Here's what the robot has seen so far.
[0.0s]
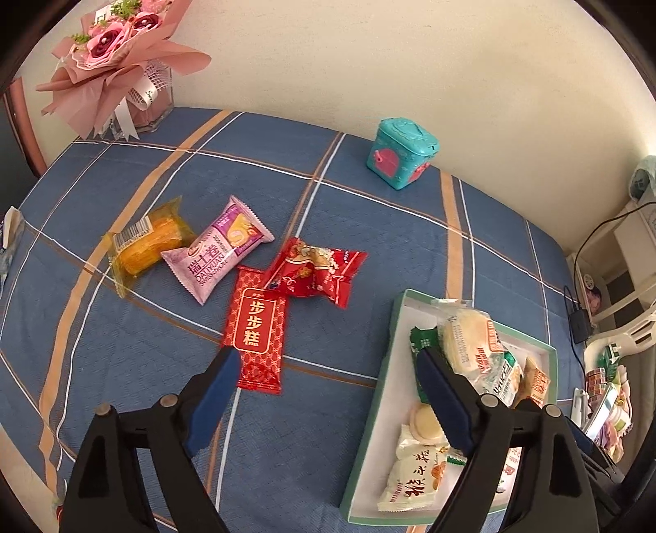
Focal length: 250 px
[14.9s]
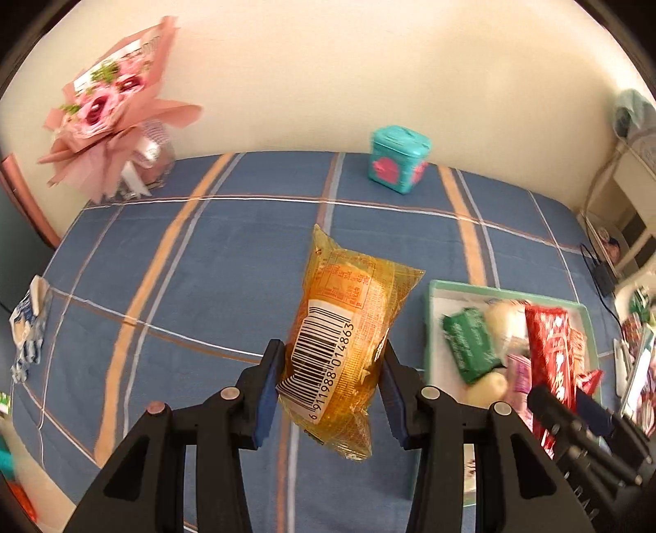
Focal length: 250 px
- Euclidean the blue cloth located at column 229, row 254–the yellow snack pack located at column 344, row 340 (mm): 256
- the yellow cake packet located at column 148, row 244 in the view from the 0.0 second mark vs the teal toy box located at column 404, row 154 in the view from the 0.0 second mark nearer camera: yellow cake packet
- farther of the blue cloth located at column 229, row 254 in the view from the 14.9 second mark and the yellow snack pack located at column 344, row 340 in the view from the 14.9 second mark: blue cloth
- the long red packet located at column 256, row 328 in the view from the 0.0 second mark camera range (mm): 219
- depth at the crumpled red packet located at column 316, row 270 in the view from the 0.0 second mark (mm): 218
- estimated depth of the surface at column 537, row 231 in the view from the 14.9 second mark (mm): 344
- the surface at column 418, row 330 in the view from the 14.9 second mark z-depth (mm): 254
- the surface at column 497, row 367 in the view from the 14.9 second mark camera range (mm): 204
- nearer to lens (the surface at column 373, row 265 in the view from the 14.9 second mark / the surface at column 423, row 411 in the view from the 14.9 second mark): surface at column 423, row 411 in the view from the 14.9 second mark
